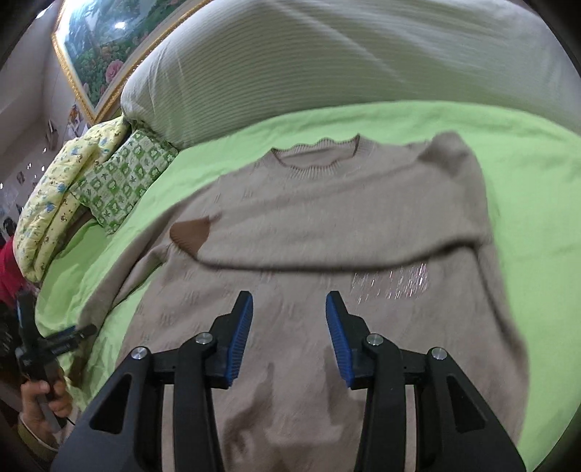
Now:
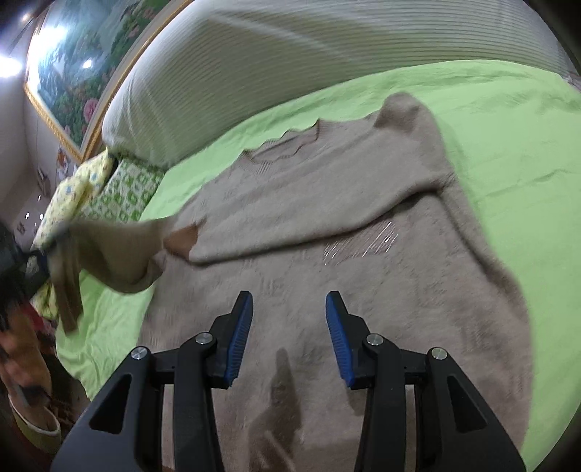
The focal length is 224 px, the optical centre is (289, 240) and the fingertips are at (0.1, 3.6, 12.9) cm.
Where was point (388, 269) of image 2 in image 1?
[416, 316]
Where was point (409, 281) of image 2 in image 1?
[436, 332]
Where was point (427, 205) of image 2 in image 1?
[463, 259]
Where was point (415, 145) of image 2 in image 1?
[458, 193]
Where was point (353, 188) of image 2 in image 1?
[389, 221]
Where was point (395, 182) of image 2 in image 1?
[435, 227]
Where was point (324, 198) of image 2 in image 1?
[358, 225]
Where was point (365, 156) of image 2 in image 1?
[406, 190]
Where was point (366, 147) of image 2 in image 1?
[407, 180]
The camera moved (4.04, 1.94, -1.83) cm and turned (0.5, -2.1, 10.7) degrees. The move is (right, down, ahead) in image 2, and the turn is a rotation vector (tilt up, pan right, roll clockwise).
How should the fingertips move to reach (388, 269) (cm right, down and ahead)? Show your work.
In image 1: (416, 316)
Lens distortion: too large to triangulate
Depth by eye ≈ 16.8 cm
Right of the camera ≈ 8.0 cm
Down from the camera ≈ 2.4 cm
From the fingertips = (right, down, depth) - fingertips = (8.0, 2.4, 16.8) - (0.1, 3.6, 12.9) = (7.9, -1.2, 3.9) cm
If I closed now, would that point be between the fingertips? no
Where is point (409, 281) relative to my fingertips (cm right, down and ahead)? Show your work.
In image 1: (436, 332)
Lens distortion: too large to triangulate
Depth by eye ≈ 15.1 cm
Right of the camera ≈ 9.2 cm
Down from the camera ≈ 3.1 cm
From the fingertips = (right, down, depth) - fingertips = (9.2, 3.1, 15.1) - (0.1, 3.6, 12.9) = (9.1, -0.5, 2.2) cm
If I closed now, would that point be between the fingertips? no
